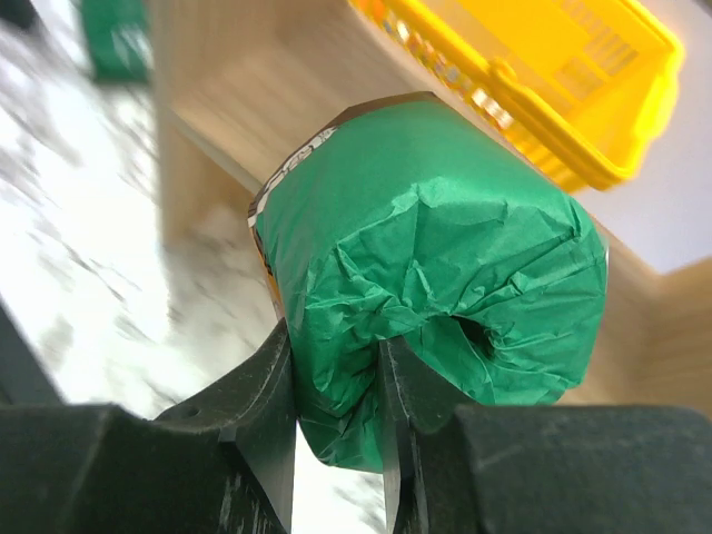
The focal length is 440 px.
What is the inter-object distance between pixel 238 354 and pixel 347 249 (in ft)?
1.19

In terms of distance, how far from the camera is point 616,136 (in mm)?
450

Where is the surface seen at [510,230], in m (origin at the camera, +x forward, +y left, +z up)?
(0.112, -0.039, 0.010)

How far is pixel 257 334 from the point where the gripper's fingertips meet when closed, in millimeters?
321

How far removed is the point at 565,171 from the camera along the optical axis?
400mm

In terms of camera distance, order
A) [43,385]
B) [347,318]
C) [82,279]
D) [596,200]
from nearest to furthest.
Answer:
[347,318], [43,385], [82,279], [596,200]

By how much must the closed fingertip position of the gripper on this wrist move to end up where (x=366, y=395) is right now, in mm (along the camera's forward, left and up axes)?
(-25, -8, -16)

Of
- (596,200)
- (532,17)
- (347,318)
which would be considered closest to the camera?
(347,318)

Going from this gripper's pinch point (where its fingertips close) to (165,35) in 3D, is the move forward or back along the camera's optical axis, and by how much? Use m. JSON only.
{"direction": "forward", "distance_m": 0.078}

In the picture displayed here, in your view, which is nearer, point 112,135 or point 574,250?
point 574,250

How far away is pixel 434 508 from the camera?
0.05 metres

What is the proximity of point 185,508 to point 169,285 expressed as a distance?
0.42 m

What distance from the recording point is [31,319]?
38.2cm

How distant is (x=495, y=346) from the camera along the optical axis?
13.0 centimetres

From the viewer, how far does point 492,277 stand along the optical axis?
0.384 feet

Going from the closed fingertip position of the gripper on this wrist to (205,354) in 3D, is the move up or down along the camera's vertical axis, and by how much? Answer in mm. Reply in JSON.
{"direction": "down", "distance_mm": 63}

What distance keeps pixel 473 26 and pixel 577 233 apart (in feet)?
2.08

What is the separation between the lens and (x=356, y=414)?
0.12 meters

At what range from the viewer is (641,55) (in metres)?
0.56

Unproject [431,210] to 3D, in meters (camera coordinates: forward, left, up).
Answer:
(0.108, -0.018, 0.014)

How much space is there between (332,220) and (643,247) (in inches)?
27.78

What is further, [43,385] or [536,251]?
[43,385]

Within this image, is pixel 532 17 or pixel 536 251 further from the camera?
pixel 532 17

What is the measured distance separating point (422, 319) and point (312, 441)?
4.8cm

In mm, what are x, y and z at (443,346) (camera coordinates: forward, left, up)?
(139, -27, -25)

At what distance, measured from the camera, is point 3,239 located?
1.307 ft

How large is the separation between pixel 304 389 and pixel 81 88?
1.725ft
